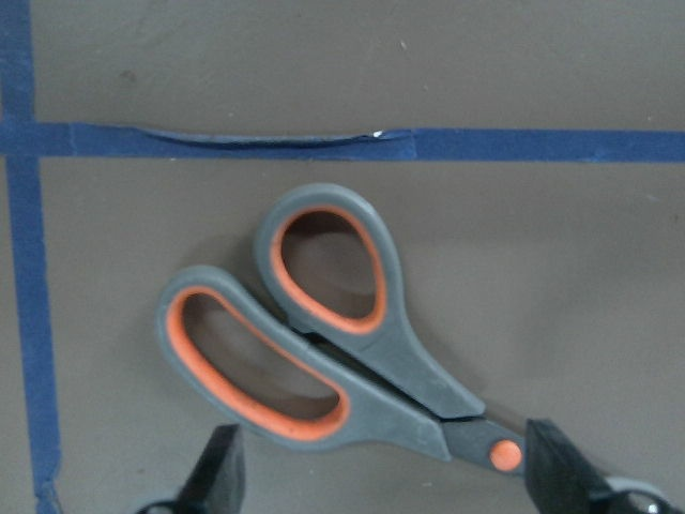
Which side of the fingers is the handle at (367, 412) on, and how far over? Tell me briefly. To be in line with the handle at (367, 412), the fingertips should slide 0.5 centimetres left.
